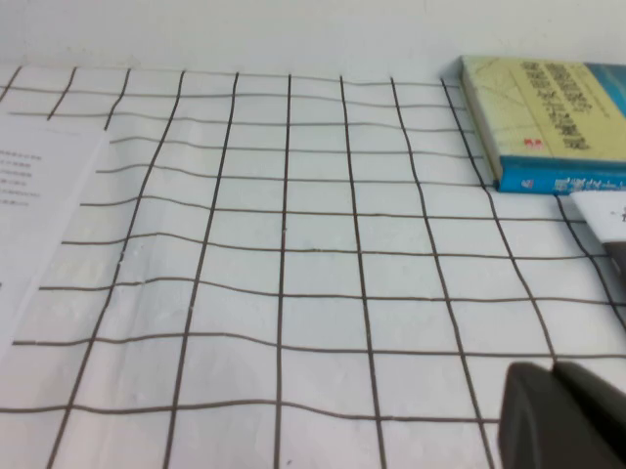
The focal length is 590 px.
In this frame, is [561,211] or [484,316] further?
[561,211]

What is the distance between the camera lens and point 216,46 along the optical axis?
518 mm

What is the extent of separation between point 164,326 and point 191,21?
303 mm

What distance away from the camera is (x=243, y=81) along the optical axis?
52.1cm

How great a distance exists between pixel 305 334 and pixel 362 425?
0.059 meters

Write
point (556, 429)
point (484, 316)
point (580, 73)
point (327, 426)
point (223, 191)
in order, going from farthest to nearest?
point (580, 73) → point (223, 191) → point (484, 316) → point (327, 426) → point (556, 429)

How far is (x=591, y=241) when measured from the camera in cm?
38.4

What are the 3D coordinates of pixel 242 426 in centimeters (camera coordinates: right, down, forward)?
(-3.1, 8.1, 26.9)

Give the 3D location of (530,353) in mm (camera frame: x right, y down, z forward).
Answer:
(115, 56, 313)

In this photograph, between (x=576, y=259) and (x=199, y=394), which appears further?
(x=576, y=259)

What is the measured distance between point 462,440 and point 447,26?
1.239 ft

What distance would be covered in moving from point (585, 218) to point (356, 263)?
15.3cm

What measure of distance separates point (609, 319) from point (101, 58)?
445 millimetres

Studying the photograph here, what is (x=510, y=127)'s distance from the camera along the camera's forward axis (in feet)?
1.475

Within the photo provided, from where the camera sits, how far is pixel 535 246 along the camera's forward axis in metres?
0.379

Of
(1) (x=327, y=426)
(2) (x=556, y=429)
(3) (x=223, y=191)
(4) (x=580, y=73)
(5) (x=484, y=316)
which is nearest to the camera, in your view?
(2) (x=556, y=429)

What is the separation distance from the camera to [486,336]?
319 mm

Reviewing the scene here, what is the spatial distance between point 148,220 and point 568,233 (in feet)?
0.888

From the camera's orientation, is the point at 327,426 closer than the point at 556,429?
No

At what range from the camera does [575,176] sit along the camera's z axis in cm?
41.2

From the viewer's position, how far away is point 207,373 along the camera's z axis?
0.947 feet

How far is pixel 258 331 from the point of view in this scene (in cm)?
31.1

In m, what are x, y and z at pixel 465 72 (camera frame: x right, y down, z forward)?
(0.136, -0.155, 0.528)
